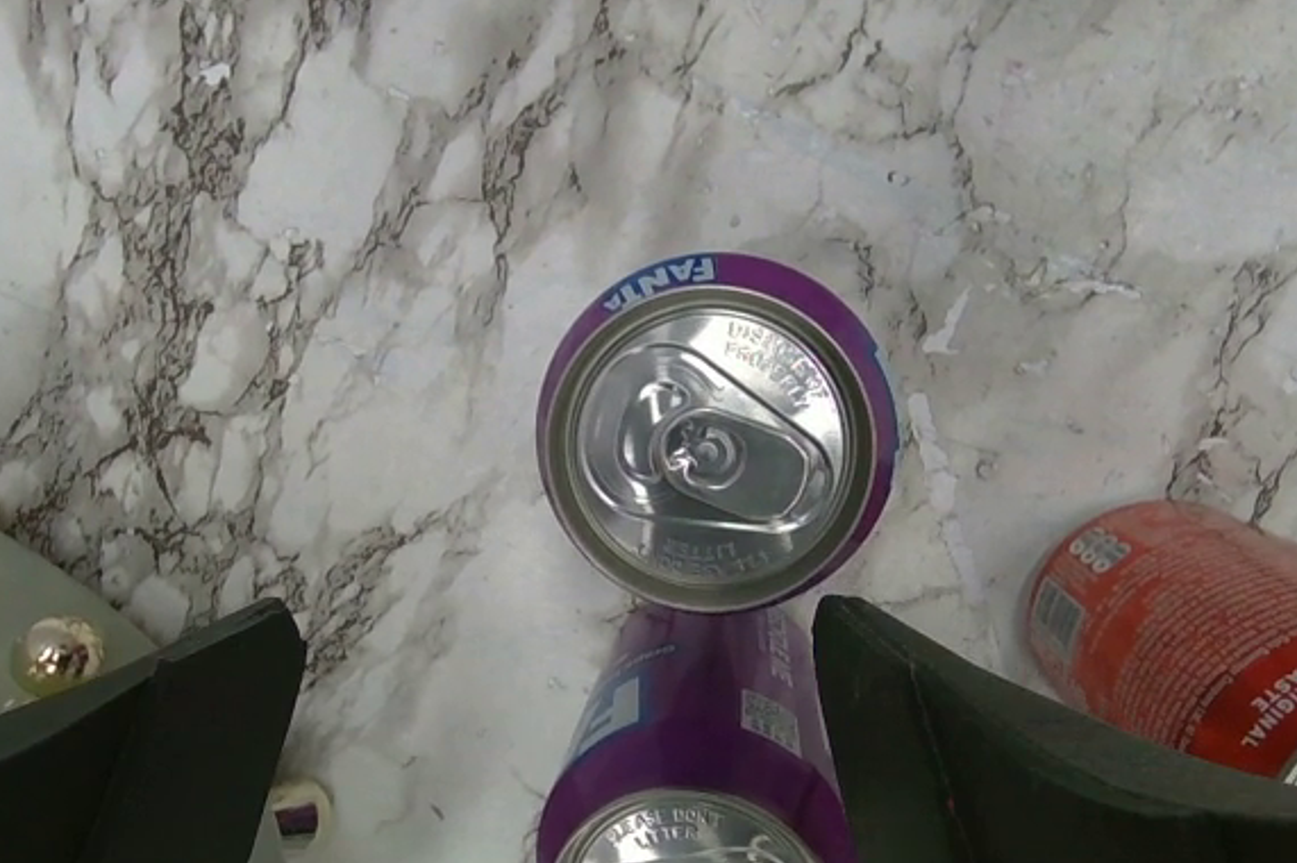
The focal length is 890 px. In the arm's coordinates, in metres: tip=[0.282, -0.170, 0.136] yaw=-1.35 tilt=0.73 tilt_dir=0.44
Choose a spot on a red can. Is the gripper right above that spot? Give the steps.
Red can: at (1168, 614)
Spot straight below the gripper: (647, 503)
Gap right in the image ≈ 0.117 m
Gap up in the image ≈ -0.010 m
Image right, in the arm's axes = (cos(yaw), sin(yaw)) = (cos(-1.35), sin(-1.35)) = (0.219, -0.976)
Image up, in the arm's axes = (-sin(yaw), cos(yaw)) = (0.976, 0.219)
Move = gap right × image right + gap up × image up = 0.117 × (0.219, -0.976) + (-0.010) × (0.976, 0.219) = (0.016, -0.116) m
New position = tip + move = (0.282, -0.170) + (0.016, -0.116) = (0.298, -0.286) m
Length of the move = √(0.016² + (-0.116)²) = 0.117 m
Lined up (within 0.02 m)? 0.117 ≥ 0.02, so no
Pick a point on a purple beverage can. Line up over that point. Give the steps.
Purple beverage can: at (718, 425)
Spot straight below the gripper: (647, 503)
Gap right in the image ≈ 0.026 m
Gap up in the image ≈ 0.031 m
Image right, in the arm's axes = (cos(yaw), sin(yaw)) = (cos(-1.35), sin(-1.35)) = (0.219, -0.976)
Image up, in the arm's axes = (-sin(yaw), cos(yaw)) = (0.976, 0.219)
Move = gap right × image right + gap up × image up = 0.026 × (0.219, -0.976) + 0.031 × (0.976, 0.219) = (0.036, -0.019) m
New position = tip + move = (0.282, -0.170) + (0.036, -0.019) = (0.318, -0.189) m
Length of the move = √(0.036² + (-0.019)²) = 0.041 m
Already lined up (within 0.02 m)? 0.041 ≥ 0.02, so no
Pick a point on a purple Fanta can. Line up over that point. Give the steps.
Purple Fanta can: at (693, 848)
Spot straight below the gripper: (647, 503)
Gap right in the image ≈ 0.024 m
Gap up in the image ≈ -0.045 m
Image right, in the arm's axes = (cos(yaw), sin(yaw)) = (cos(-1.35), sin(-1.35)) = (0.219, -0.976)
Image up, in the arm's axes = (-sin(yaw), cos(yaw)) = (0.976, 0.219)
Move = gap right × image right + gap up × image up = 0.024 × (0.219, -0.976) + (-0.045) × (0.976, 0.219) = (-0.039, -0.033) m
New position = tip + move = (0.282, -0.170) + (-0.039, -0.033) = (0.243, -0.203) m
Length of the move = √((-0.039)² + (-0.033)²) = 0.051 m
Already lined up (within 0.02 m)? 0.051 ≥ 0.02, so no
